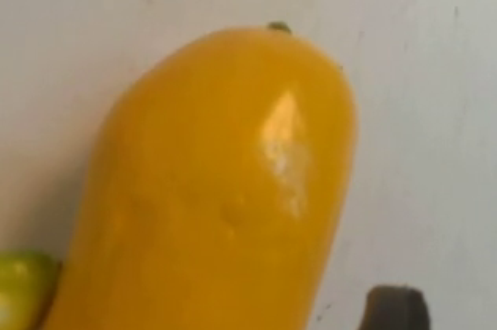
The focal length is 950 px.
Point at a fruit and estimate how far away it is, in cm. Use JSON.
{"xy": [216, 186], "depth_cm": 21.4}
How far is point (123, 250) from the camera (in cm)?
21.3
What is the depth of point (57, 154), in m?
0.262
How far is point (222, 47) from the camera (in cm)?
23.3
